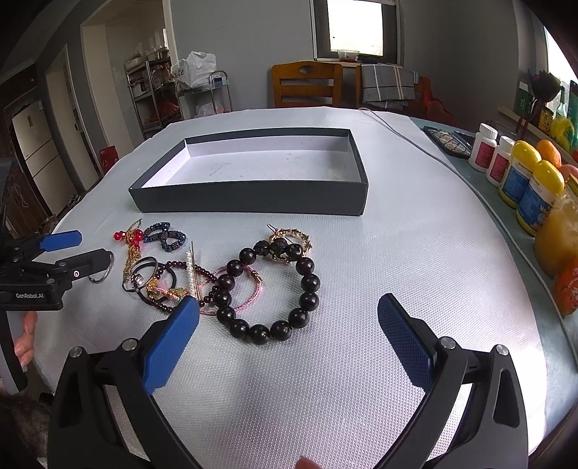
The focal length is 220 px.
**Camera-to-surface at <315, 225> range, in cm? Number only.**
22.0

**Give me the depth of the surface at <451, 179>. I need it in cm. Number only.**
27.4

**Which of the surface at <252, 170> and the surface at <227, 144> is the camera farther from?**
surface at <227, 144>

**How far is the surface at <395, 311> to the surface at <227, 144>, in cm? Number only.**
36.3

